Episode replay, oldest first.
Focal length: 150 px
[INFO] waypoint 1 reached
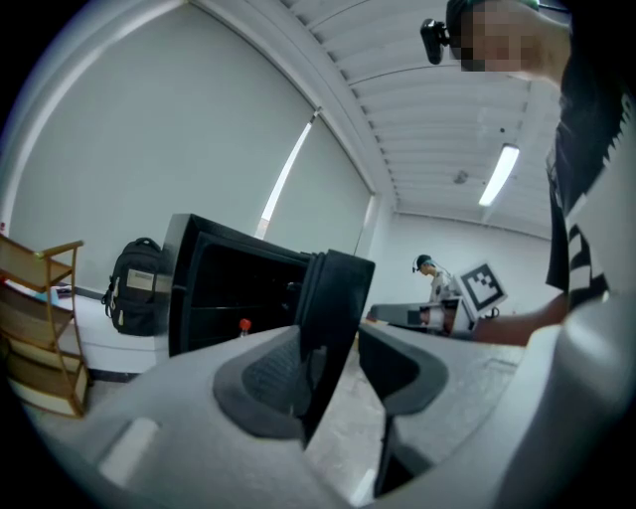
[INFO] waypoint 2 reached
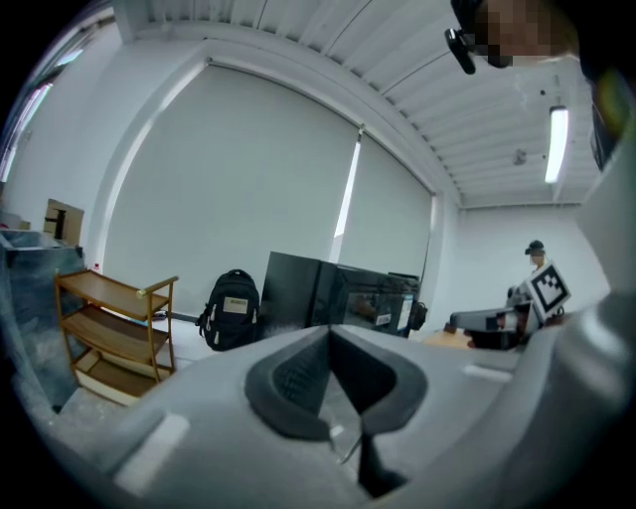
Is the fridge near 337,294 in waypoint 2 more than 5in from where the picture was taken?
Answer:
yes
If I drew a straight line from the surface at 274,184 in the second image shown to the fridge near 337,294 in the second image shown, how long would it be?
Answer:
38.7in
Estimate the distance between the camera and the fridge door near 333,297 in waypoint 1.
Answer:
4.0in
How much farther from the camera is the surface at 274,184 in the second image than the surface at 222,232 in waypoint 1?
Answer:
31.1in
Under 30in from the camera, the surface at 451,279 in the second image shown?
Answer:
no
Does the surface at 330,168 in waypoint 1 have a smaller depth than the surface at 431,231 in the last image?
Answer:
yes
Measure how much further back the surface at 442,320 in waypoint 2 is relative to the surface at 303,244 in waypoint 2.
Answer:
37.6in
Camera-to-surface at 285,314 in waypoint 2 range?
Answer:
13.0in
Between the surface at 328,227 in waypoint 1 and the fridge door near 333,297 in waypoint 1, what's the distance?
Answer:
64.2in
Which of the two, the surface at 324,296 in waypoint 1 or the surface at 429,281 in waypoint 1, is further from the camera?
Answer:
the surface at 429,281 in waypoint 1
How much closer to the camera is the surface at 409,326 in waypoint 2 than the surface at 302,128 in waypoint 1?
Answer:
28.3in
